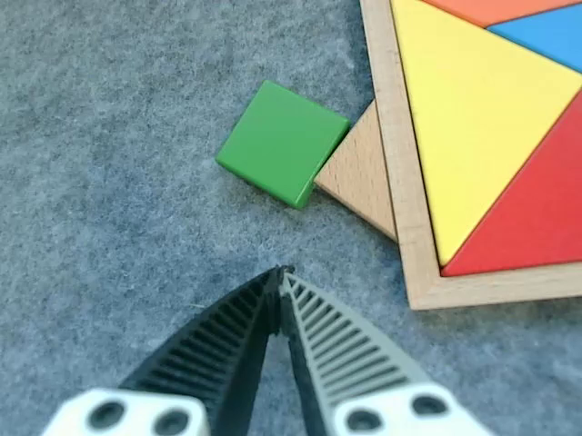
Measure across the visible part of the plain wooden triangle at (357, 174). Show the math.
Real size ≈ 2.4 cm
Edges: (315, 181), (386, 170)
Apparent size = √((386 − 315)² + (181 − 170)²) = 72 px
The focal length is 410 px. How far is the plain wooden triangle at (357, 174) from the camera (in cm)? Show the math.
Distance from the camera = focal length × real size / apparent size = 410 × 2.4 / 72 = 13.7 cm
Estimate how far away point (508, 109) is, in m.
0.13
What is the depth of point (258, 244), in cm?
15.3
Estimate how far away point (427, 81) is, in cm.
13.5
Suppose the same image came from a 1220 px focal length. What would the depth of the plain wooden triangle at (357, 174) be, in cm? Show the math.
Distance from the camera = focal length × real size / apparent size = 1220 × 2.4 / 72 = 40.7 cm
